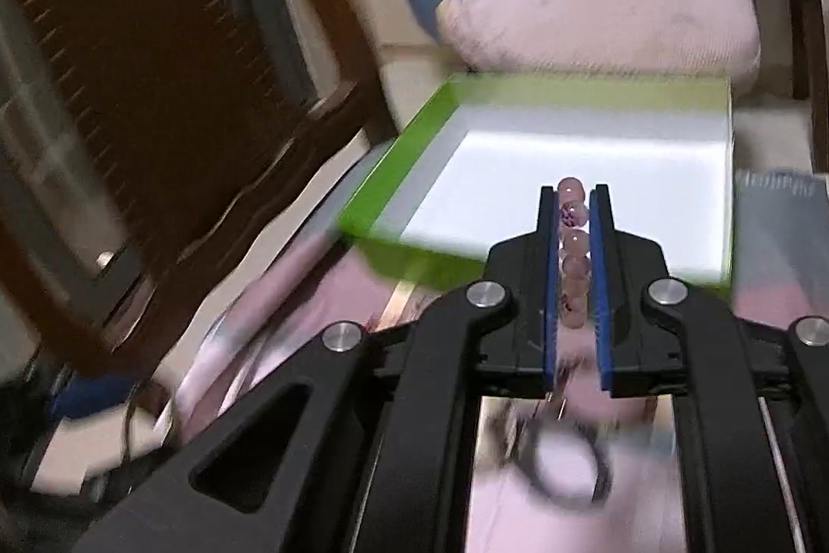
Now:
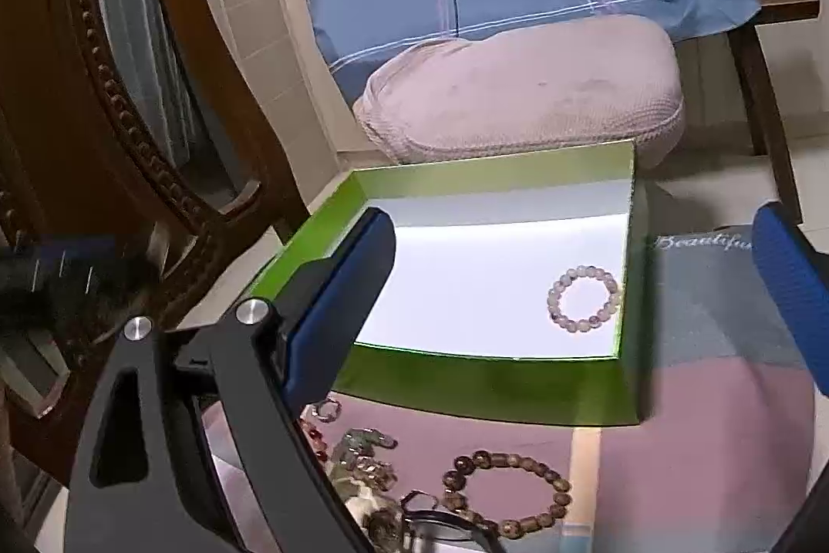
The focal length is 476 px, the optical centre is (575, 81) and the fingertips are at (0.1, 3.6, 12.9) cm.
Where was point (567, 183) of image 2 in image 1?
[668, 114]
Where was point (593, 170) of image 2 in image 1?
[692, 105]
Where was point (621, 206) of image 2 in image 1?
[719, 142]
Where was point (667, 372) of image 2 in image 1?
[743, 291]
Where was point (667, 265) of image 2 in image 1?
[744, 200]
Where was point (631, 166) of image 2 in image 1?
[729, 107]
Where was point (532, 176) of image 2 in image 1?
[634, 102]
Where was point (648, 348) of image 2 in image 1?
[734, 272]
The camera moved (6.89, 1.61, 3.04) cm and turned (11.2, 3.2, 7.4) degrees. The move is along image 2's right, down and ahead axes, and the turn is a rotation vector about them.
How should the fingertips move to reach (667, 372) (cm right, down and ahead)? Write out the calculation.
Match in image 1: (743, 291)
Lens distortion: too large to triangulate
Estimated depth: about 23.9 cm
Right of the camera: about 5.4 cm
Down from the camera: about 17.2 cm
Offset = (right, down, depth) - fingertips = (5.4, 17.2, 23.9) - (0.1, 3.6, 12.9) = (5.3, 13.6, 11.0) cm
Between the fingers? no
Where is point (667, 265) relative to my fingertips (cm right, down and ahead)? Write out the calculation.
Match in image 1: (744, 200)
Lens distortion: too large to triangulate
Estimated depth: about 32.5 cm
Right of the camera: about 6.7 cm
Down from the camera: about 13.5 cm
Offset = (right, down, depth) - fingertips = (6.7, 13.5, 32.5) - (0.1, 3.6, 12.9) = (6.6, 9.9, 19.6) cm
Between the fingers? no
